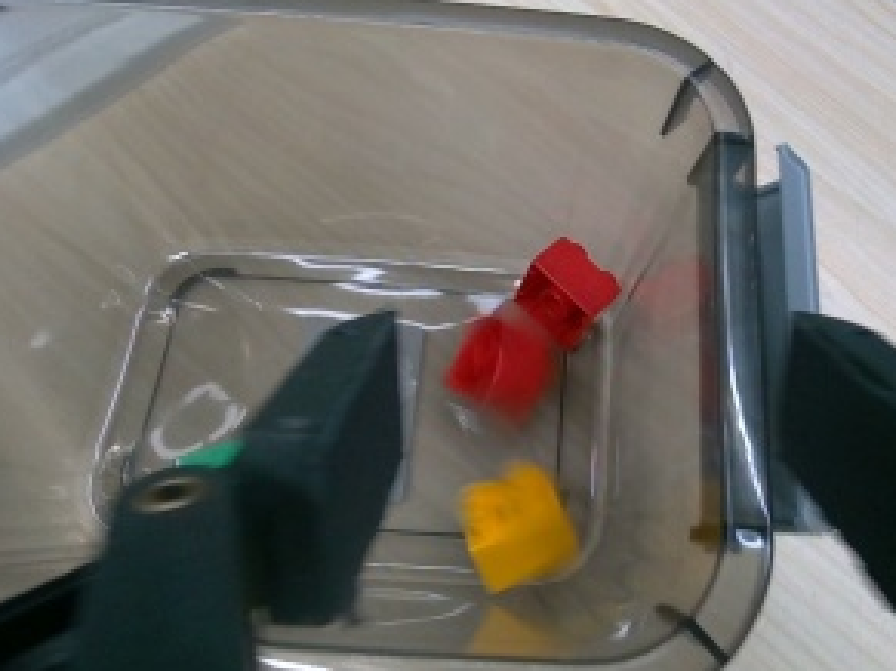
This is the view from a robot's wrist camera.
What's the depth to the red block at [571, 290]? No need to be exact. Answer: ~254 mm.
gripper aperture needed for the red block at [571, 290]? No need to be exact. Answer: ~32 mm.
